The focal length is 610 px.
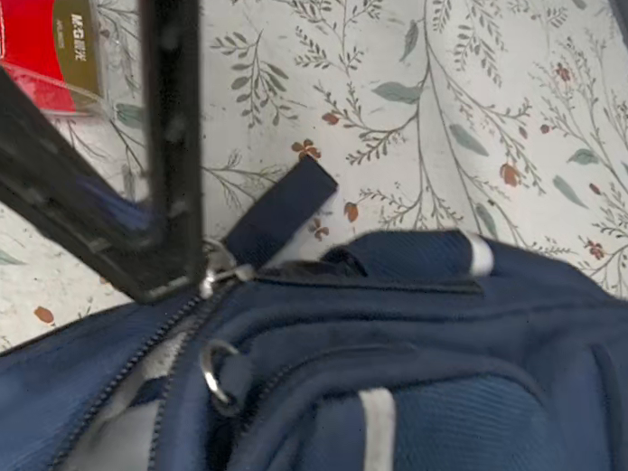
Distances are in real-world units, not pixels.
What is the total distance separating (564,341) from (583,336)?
11 millimetres

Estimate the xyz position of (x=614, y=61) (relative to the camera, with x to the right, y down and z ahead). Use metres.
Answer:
(0.233, -0.122, 0.566)

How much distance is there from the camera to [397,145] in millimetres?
392

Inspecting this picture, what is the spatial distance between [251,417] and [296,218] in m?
0.214

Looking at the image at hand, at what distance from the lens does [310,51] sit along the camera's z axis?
392 mm

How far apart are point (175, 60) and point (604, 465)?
0.194 m

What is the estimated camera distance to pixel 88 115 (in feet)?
0.952

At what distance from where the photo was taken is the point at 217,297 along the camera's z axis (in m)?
0.124

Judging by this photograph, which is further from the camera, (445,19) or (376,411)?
(445,19)

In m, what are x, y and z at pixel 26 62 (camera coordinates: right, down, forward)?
(-0.134, -0.074, 0.279)

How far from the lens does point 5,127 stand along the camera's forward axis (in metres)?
0.098

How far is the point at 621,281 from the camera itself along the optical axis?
1.446 ft

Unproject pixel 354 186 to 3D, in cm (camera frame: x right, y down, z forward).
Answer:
(1.9, -2.3, 35.9)

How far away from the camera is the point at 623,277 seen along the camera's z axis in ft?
1.455

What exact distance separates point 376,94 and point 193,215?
0.304 metres

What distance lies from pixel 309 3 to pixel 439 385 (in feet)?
1.039

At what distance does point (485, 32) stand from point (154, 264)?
42.8 cm

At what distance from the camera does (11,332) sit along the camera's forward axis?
0.741 ft

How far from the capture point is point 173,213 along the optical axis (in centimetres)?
11.2
